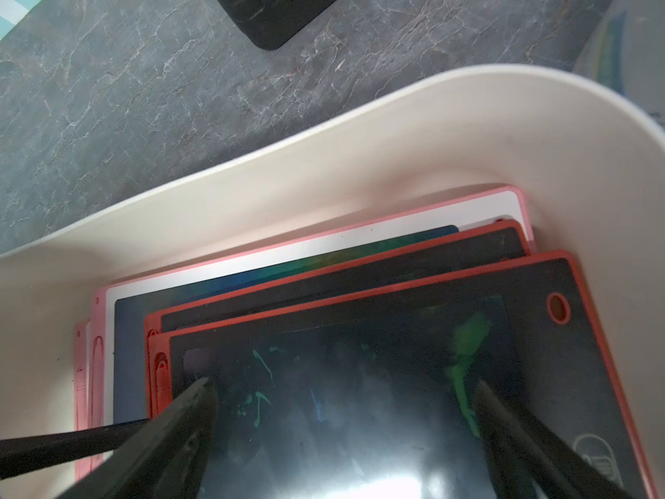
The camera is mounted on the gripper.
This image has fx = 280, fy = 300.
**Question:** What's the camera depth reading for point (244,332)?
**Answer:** ~0.169 m.

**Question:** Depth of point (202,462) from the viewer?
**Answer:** ~0.093 m.

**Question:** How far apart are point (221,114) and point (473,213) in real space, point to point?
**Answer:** ~0.210 m.

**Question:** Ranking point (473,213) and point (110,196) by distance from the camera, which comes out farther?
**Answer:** Point (110,196).

